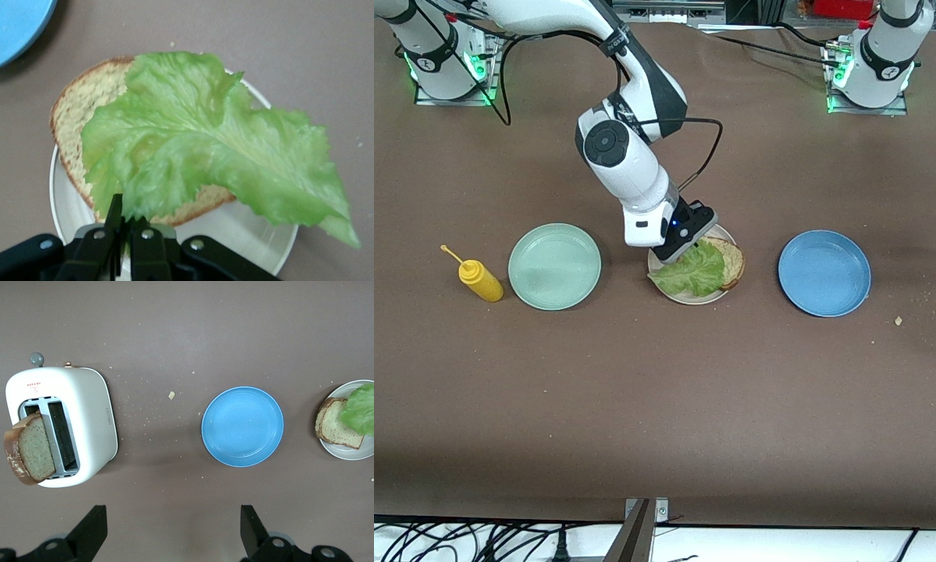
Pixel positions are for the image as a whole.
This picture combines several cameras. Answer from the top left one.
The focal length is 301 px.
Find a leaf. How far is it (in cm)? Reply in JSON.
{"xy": [212, 141], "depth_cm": 15.0}
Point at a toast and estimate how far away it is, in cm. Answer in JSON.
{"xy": [76, 117], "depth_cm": 24.4}
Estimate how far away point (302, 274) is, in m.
0.220
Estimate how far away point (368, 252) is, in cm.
21.2
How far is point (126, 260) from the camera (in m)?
0.232
